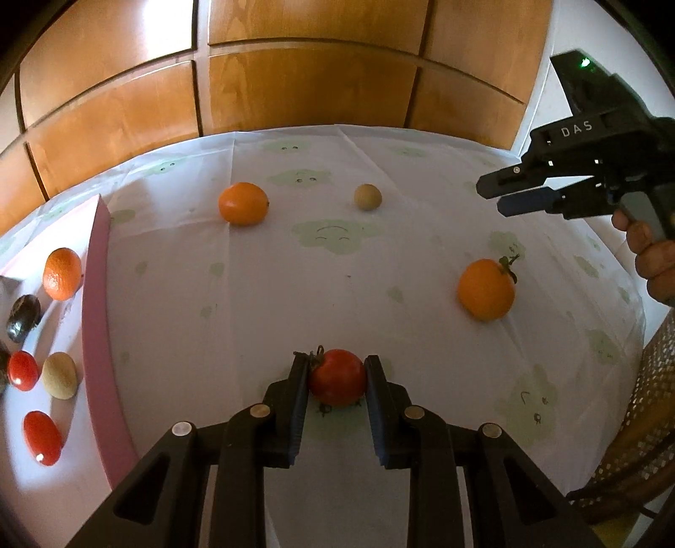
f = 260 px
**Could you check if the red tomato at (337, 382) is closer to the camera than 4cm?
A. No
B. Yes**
A. No

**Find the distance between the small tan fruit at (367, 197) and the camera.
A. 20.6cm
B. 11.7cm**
A. 20.6cm

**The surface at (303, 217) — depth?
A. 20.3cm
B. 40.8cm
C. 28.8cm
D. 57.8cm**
A. 20.3cm

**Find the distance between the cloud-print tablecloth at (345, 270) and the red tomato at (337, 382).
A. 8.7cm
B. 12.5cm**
A. 8.7cm

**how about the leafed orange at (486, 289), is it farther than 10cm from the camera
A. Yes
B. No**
A. Yes

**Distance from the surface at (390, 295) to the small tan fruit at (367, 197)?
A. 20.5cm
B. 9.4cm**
B. 9.4cm

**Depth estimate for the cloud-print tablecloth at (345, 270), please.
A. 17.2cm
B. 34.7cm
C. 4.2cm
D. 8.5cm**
A. 17.2cm

